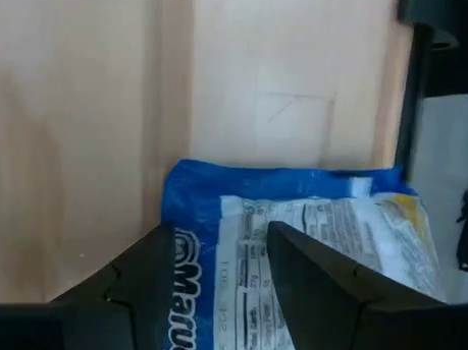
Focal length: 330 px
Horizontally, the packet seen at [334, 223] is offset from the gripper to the right.
